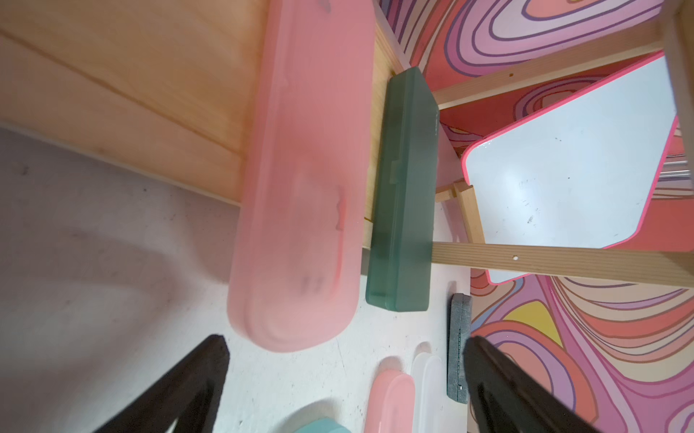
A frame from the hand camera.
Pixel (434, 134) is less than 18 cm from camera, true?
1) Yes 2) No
2)

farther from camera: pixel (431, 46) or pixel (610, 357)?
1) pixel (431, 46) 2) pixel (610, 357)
2)

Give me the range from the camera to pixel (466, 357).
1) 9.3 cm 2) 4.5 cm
1)

